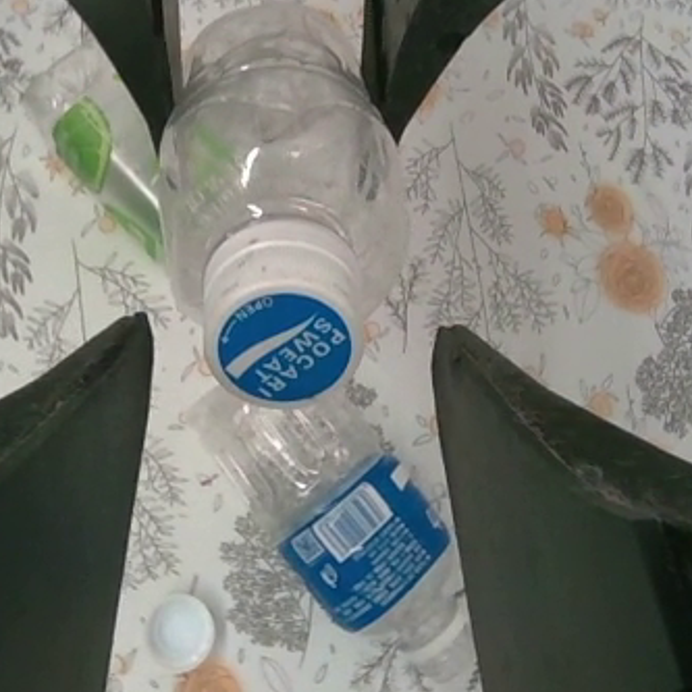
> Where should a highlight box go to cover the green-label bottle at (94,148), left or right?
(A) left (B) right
A
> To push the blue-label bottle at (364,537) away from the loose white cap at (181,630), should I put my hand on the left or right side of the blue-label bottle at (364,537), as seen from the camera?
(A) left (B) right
A
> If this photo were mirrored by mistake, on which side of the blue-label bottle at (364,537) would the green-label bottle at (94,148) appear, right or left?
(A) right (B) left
A
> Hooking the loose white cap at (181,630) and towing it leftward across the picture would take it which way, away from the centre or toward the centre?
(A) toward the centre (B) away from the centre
B
